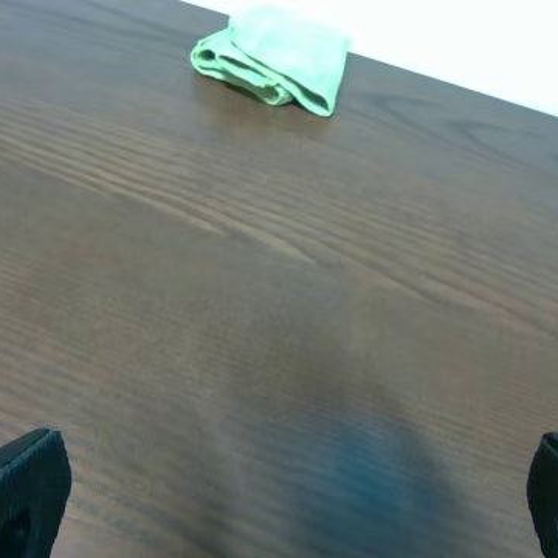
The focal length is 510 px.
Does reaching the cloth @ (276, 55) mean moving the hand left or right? From what I can see, left.
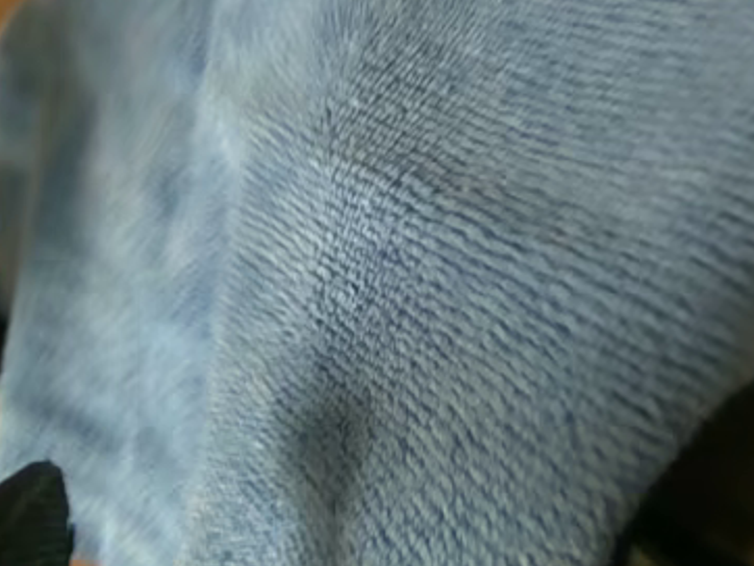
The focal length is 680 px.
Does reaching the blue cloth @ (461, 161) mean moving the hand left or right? From what I can see, right.
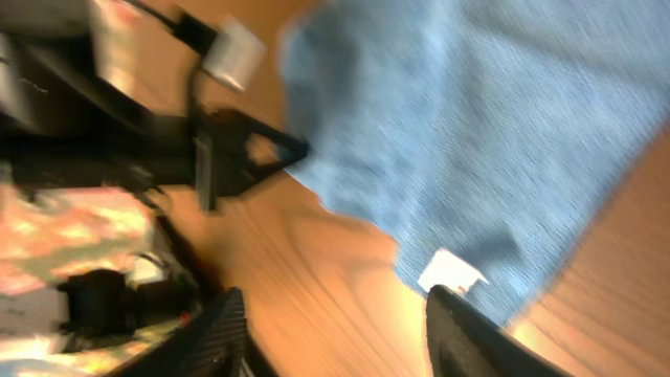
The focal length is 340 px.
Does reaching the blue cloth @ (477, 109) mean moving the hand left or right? From what I can see, right.
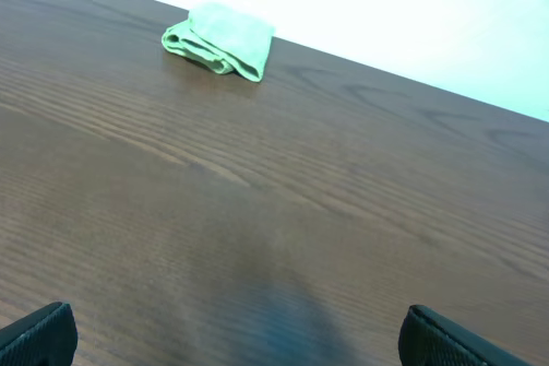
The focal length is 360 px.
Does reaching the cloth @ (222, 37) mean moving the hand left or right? From what I can see, left.
